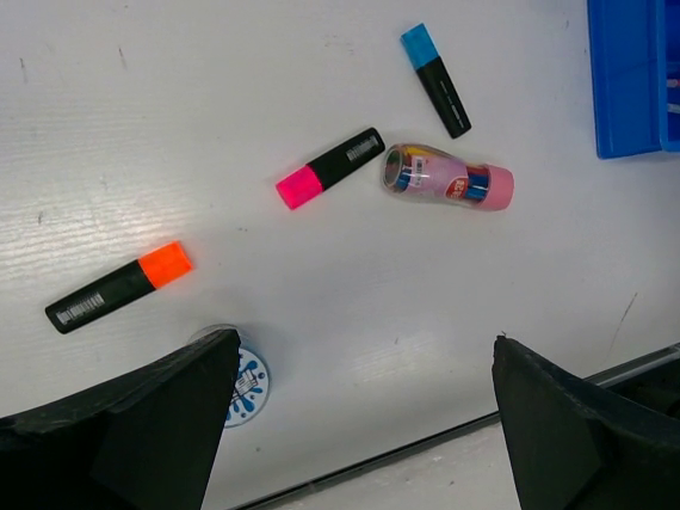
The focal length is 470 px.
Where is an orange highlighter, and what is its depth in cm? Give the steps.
Pixel: (144, 275)
Edge pixels: (110, 272), (126, 303)
Span in the image = √((126 - 110)² + (303 - 272)²) = 35 px
Real span ≈ 2.6 cm
Distance = focal length · real span / span in the image = 470 · 2.6 / 35 = 34.9 cm
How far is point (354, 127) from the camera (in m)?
0.421
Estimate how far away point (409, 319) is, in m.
0.463
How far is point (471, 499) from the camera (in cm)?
50.8
